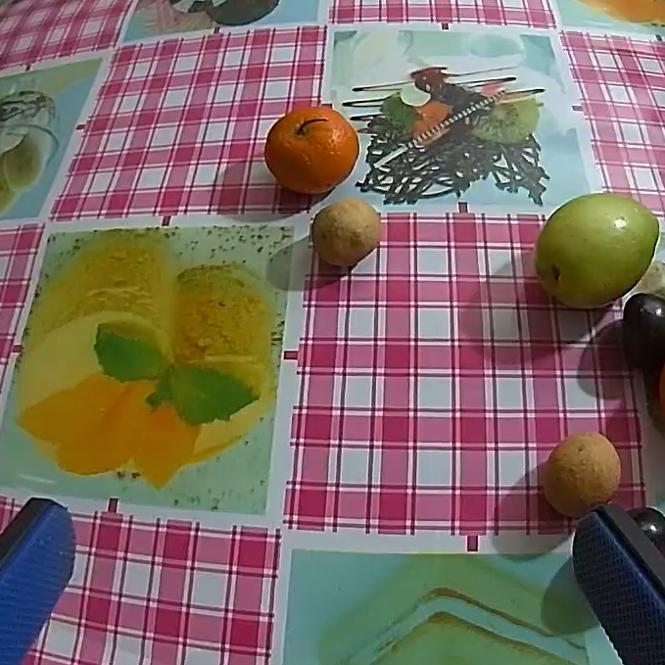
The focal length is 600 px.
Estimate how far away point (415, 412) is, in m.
0.202
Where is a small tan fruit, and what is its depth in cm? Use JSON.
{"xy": [344, 232], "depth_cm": 21.2}
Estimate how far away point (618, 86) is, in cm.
25.4
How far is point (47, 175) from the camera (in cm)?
27.2
